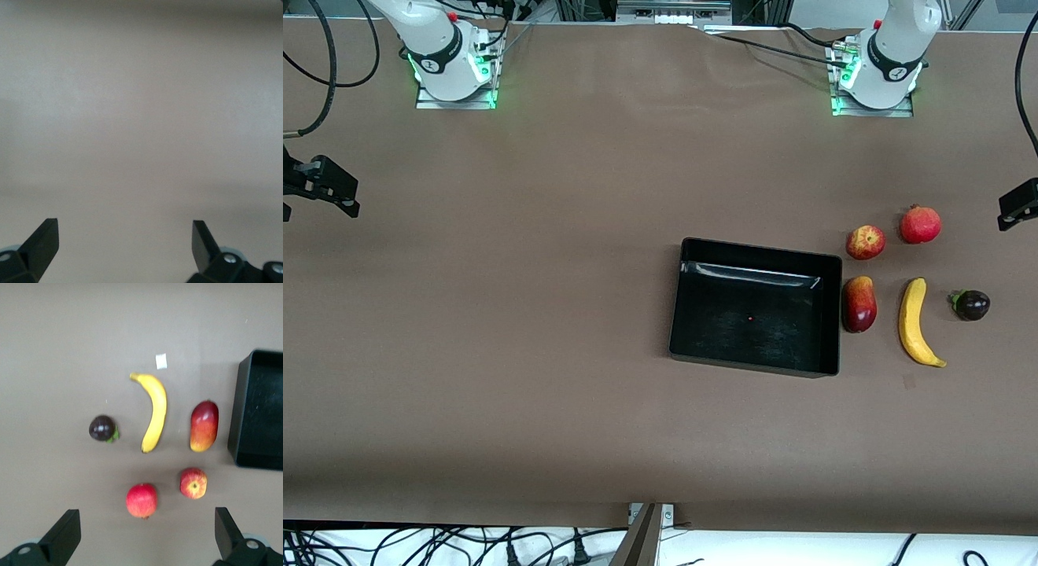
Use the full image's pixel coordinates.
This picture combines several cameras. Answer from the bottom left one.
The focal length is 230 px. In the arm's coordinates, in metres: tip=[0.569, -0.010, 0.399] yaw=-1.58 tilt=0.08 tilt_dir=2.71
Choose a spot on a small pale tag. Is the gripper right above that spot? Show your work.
Small pale tag: pixel (161, 361)
Spot straight below the gripper: (164, 426)
Gap right in the picture: about -0.003 m
Gap up in the picture: about 0.155 m
Picture right, in the arm's axes = (cos(yaw), sin(yaw)) = (cos(-1.58), sin(-1.58)) = (-0.009, -1.000)
Picture up, in the arm's axes = (-sin(yaw), cos(yaw)) = (1.000, -0.009)
Move = gap right * picture right + gap up * picture up = -0.003 * (-0.009, -1.000) + 0.155 * (1.000, -0.009) = (0.155, 0.002) m
Target = tip + move = (0.569, -0.010) + (0.155, 0.002) = (0.724, -0.008) m
Distance to move = sqrt(0.155^2 + 0.002^2) = 0.155 m
Lined up (within 0.02 m)? 0.155 >= 0.02, so no
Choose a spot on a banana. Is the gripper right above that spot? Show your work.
Banana: pixel (156, 416)
Spot straight below the gripper: (164, 426)
Gap right in the picture: about -0.018 m
Gap up in the picture: about 0.030 m
Picture right, in the arm's axes = (cos(yaw), sin(yaw)) = (cos(-1.58), sin(-1.58)) = (-0.009, -1.000)
Picture up, in the arm's axes = (-sin(yaw), cos(yaw)) = (1.000, -0.009)
Move = gap right * picture right + gap up * picture up = -0.018 * (-0.009, -1.000) + 0.030 * (1.000, -0.009) = (0.030, 0.018) m
Target = tip + move = (0.569, -0.010) + (0.030, 0.018) = (0.599, 0.008) m
Distance to move = sqrt(0.030^2 + 0.018^2) = 0.035 m
Lined up (within 0.02 m)? 0.035 >= 0.02, so no
